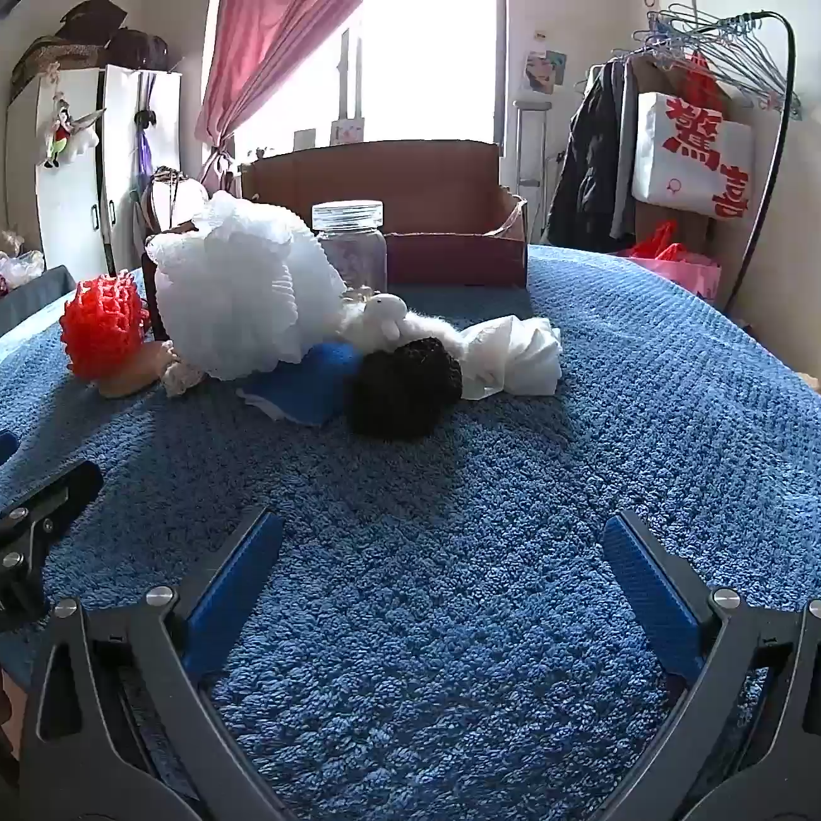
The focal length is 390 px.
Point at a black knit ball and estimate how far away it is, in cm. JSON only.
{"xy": [403, 389], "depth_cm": 13.4}
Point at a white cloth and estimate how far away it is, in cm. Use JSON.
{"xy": [517, 357], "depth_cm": 16.2}
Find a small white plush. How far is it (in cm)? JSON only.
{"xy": [381, 316], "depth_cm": 14.0}
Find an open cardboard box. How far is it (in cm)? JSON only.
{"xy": [444, 253], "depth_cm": 28.5}
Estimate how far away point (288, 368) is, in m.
0.162
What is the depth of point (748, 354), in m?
0.229
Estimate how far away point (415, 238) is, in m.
0.276
